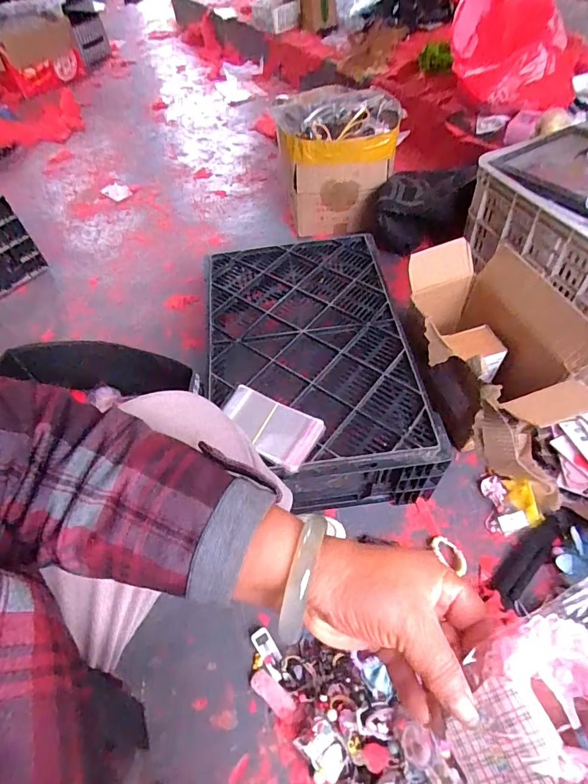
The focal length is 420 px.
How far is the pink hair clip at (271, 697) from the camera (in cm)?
62.7
